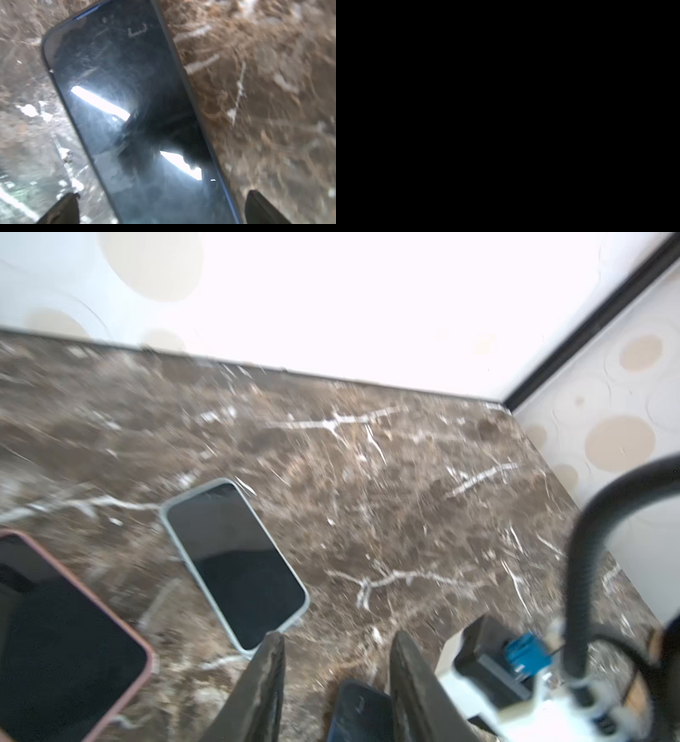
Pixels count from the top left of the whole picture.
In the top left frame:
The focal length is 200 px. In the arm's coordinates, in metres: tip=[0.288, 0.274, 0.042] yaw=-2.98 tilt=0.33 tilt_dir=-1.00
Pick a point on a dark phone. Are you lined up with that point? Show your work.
Dark phone: at (139, 121)
Spot straight below the gripper: (165, 172)
Error right in the picture: about -0.016 m
Error up in the picture: about 0.029 m
Picture right, in the arm's axes = (cos(yaw), sin(yaw)) = (cos(-2.98), sin(-2.98)) = (-0.987, -0.161)
Picture up, in the arm's axes = (-sin(yaw), cos(yaw)) = (0.161, -0.987)
Move = error right * picture right + error up * picture up = -0.016 * (-0.987, -0.161) + 0.029 * (0.161, -0.987) = (0.020, -0.026) m
Goal = tip + move = (0.288, 0.274) + (0.020, -0.026) = (0.308, 0.248) m
Length of the move = sqrt(0.020^2 + (-0.026)^2) = 0.033 m
Lined up (within 0.02 m)? 0.033 >= 0.02, so no
